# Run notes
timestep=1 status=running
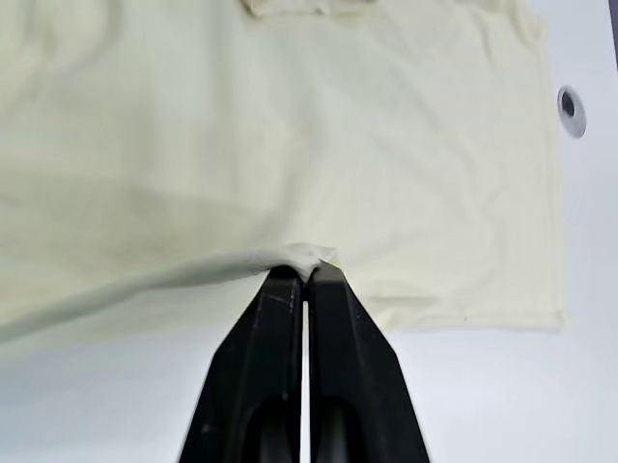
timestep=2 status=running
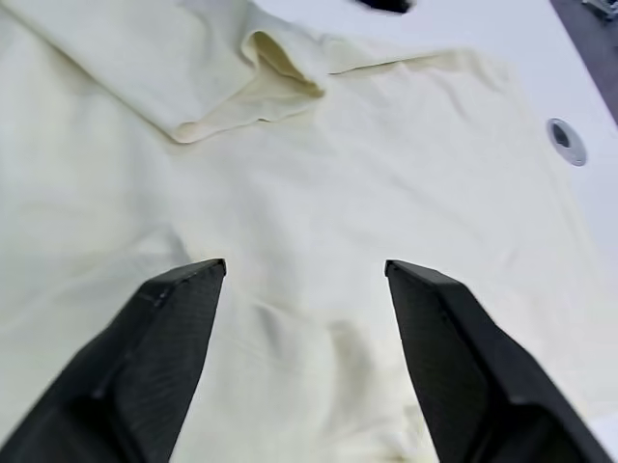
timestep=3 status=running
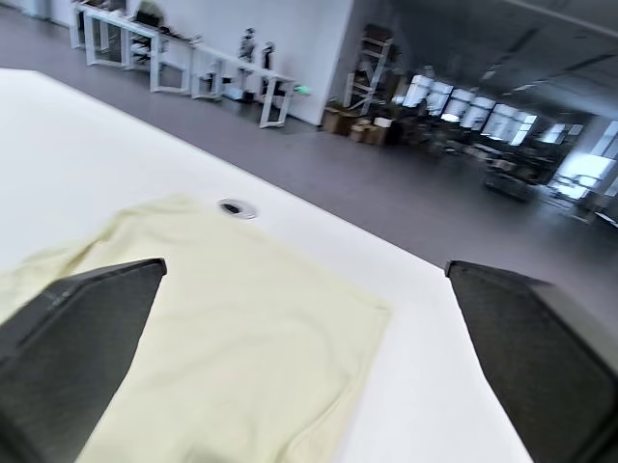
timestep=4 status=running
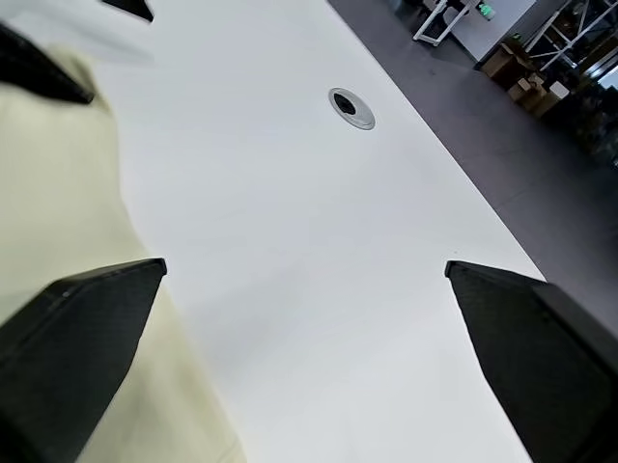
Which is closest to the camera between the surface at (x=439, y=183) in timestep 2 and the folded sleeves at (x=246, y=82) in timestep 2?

the folded sleeves at (x=246, y=82) in timestep 2

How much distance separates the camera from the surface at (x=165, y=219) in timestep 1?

about 0.147 meters

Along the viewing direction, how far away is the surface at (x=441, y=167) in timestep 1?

about 0.236 meters

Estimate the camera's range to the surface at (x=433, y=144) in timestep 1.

about 0.234 meters

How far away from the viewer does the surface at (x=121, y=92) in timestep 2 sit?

about 0.153 meters

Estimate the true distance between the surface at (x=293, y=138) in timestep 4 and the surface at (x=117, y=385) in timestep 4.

about 0.210 meters

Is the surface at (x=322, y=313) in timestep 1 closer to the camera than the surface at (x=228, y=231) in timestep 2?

yes

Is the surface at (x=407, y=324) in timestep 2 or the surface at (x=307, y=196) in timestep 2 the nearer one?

the surface at (x=407, y=324) in timestep 2

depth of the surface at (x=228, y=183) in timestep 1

about 0.163 meters

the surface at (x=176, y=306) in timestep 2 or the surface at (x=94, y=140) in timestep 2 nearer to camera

the surface at (x=176, y=306) in timestep 2

